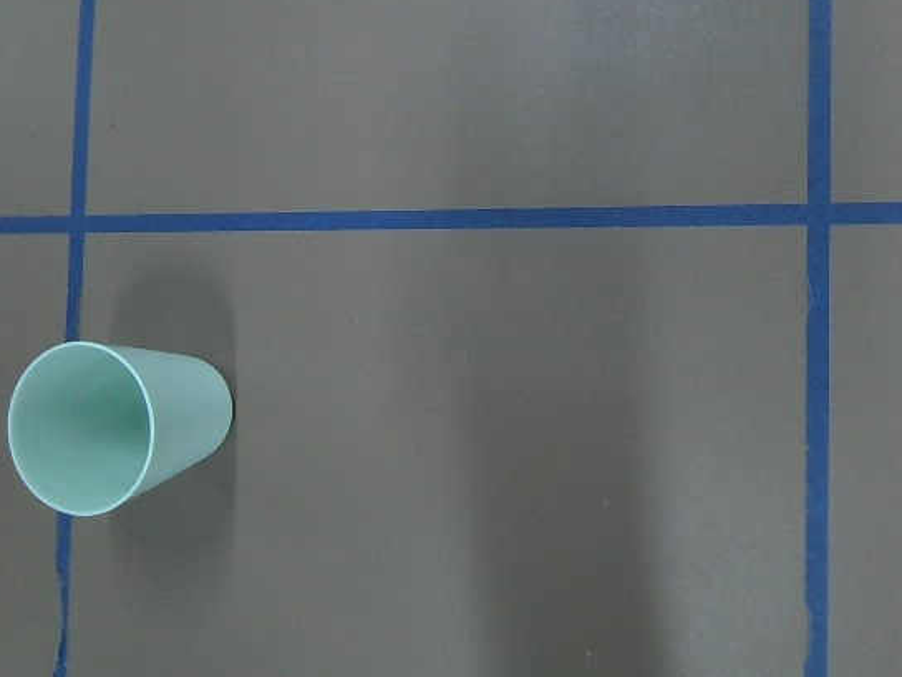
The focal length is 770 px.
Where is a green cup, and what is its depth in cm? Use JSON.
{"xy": [105, 420], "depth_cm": 40.5}
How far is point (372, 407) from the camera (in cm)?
40.5
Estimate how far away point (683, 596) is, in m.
0.37
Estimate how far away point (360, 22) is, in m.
0.41
